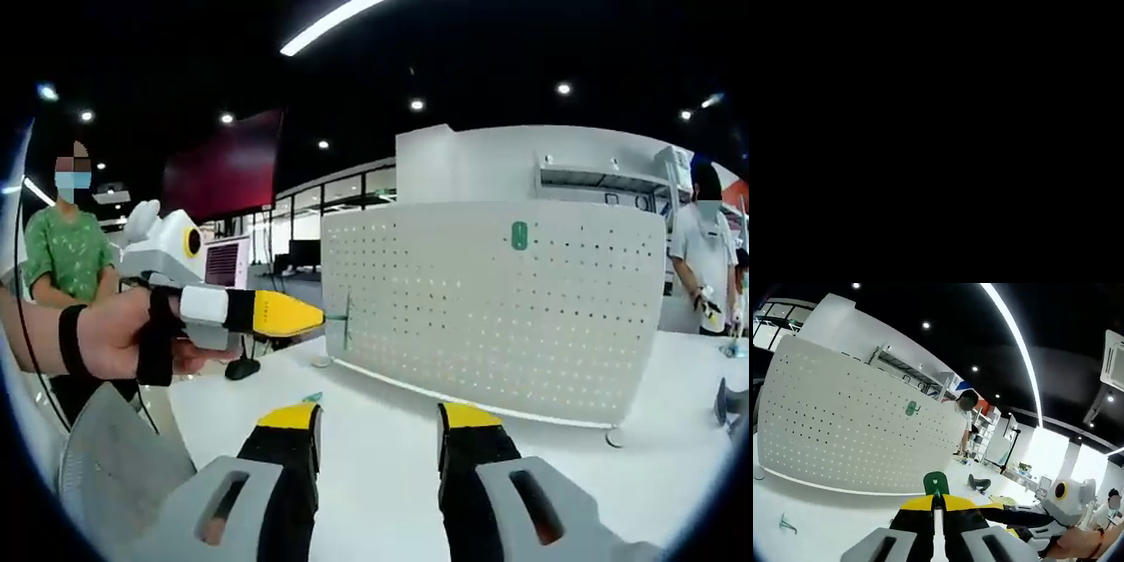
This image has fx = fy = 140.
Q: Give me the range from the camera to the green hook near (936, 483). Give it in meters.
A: 0.13 m
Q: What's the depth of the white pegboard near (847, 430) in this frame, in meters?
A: 0.30 m
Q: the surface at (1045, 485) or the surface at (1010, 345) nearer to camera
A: The surface at (1010, 345)
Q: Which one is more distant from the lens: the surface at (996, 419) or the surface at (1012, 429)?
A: The surface at (996, 419)
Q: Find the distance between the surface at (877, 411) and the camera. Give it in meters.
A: 0.34 m
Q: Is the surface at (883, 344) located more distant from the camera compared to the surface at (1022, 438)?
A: Nope
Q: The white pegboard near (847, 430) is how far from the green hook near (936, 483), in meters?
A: 0.29 m
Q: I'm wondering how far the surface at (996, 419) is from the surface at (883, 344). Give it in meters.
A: 4.42 m
